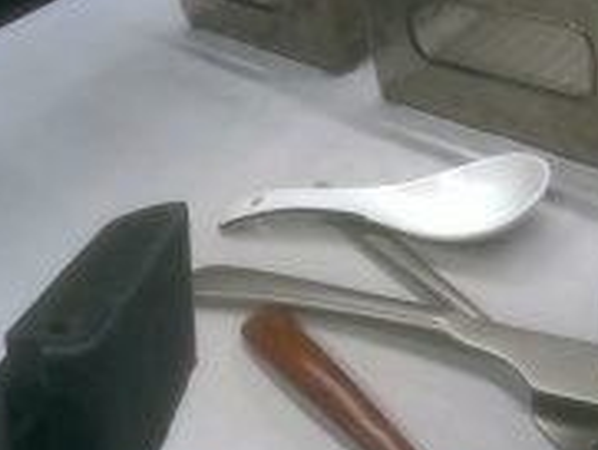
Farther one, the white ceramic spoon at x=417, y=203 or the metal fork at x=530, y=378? From the camera's viewpoint, the farther of the white ceramic spoon at x=417, y=203 and the metal fork at x=530, y=378 is the white ceramic spoon.
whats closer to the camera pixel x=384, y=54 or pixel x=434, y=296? Checking pixel x=384, y=54 against pixel x=434, y=296, the one with less depth is pixel x=434, y=296.
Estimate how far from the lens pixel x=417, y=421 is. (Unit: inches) The depth of pixel x=417, y=421 is 8.4 inches.
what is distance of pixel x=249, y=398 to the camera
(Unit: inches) The camera depth at pixel x=249, y=398 is 9.3 inches.
